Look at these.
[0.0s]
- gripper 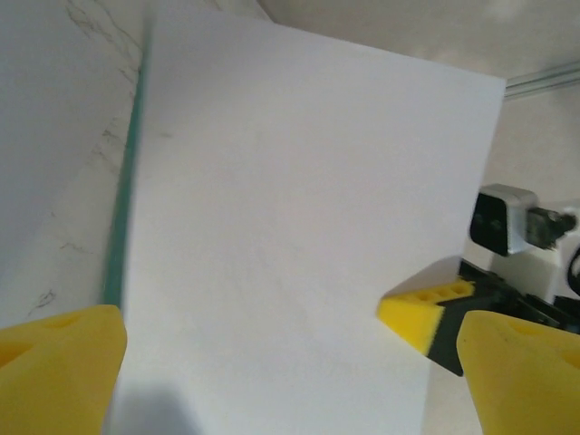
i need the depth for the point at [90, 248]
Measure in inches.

around 10.3 inches

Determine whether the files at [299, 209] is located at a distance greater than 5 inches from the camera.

yes

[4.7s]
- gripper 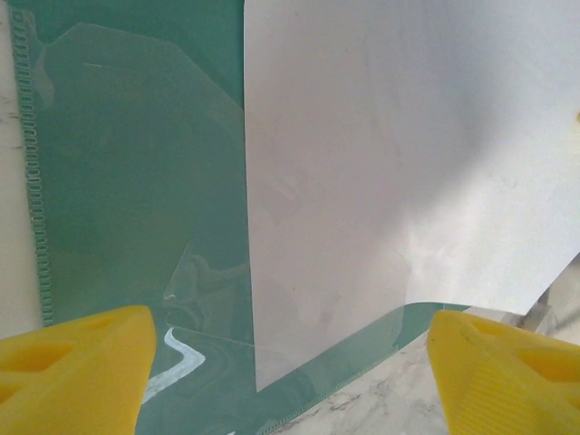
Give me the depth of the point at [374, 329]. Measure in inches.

around 8.8 inches

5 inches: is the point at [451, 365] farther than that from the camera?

no

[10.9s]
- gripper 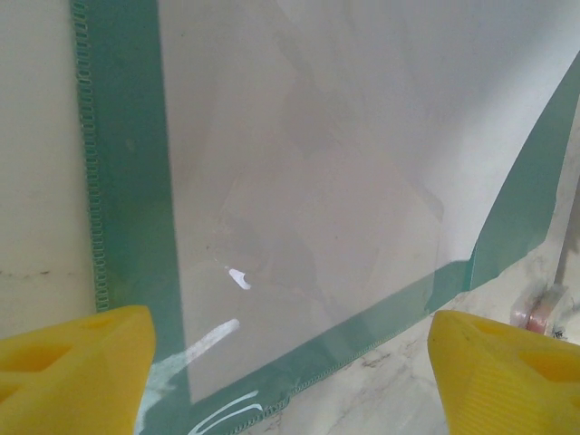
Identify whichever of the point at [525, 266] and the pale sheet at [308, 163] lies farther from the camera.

the point at [525, 266]

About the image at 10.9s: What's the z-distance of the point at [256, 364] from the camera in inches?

around 5.6 inches

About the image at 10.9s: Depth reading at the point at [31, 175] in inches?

around 3.2 inches

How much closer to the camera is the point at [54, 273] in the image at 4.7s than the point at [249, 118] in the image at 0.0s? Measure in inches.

4.4 inches

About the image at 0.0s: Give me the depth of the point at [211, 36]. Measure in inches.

around 8.0 inches

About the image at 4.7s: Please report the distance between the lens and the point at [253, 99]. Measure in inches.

around 5.3 inches

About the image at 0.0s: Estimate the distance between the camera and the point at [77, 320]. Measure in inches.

around 3.2 inches

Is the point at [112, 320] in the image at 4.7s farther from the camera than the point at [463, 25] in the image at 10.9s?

no

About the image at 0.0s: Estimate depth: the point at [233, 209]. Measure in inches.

around 8.5 inches

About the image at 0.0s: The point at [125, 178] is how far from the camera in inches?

around 11.6 inches

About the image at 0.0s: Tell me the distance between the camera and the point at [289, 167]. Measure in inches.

around 8.6 inches

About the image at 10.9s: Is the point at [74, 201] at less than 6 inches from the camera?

yes

